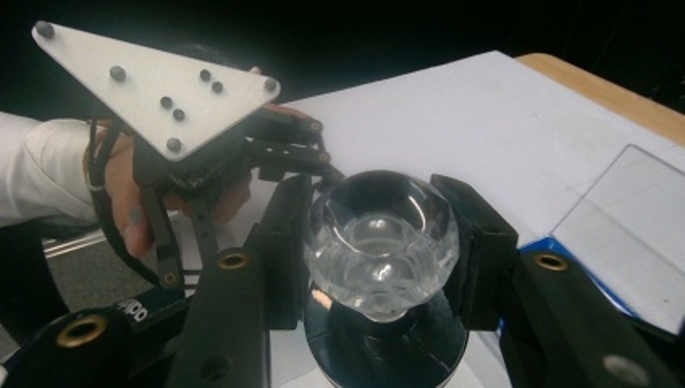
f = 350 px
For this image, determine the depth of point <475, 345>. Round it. Its depth is about 0.23 meters.
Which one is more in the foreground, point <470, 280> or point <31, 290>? The nearer one is point <470, 280>.
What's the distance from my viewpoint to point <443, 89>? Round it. The depth is 0.47 meters.
